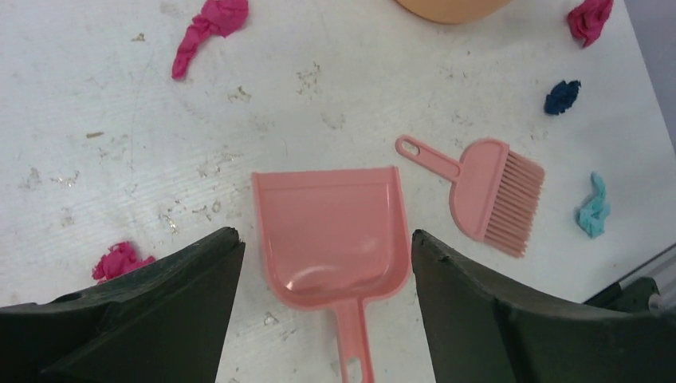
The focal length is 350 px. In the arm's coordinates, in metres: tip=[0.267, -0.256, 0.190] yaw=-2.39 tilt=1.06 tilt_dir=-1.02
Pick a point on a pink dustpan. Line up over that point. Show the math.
Pink dustpan: pixel (331, 239)
Where the gripper would land: (268, 239)
Gap right in the picture ≈ 0.060 m
Gap up in the picture ≈ 0.000 m
Picture right, in the arm's axes = (cos(yaw), sin(yaw)) = (cos(-2.39), sin(-2.39)) = (-0.731, -0.683)
Picture up, in the arm's axes = (-sin(yaw), cos(yaw)) = (0.683, -0.731)
Move = gap right · picture right + gap up · picture up = 0.060 · (-0.731, -0.683) + 0.000 · (0.683, -0.731) = (-0.044, -0.041) m
Goal = tip + move = (0.267, -0.256) + (-0.044, -0.041) = (0.223, -0.297) m
Distance to move = √((-0.044)² + (-0.041)²) = 0.060 m
Lined up to begin with (within 0.02 m)? 0.060 ≥ 0.02, so no
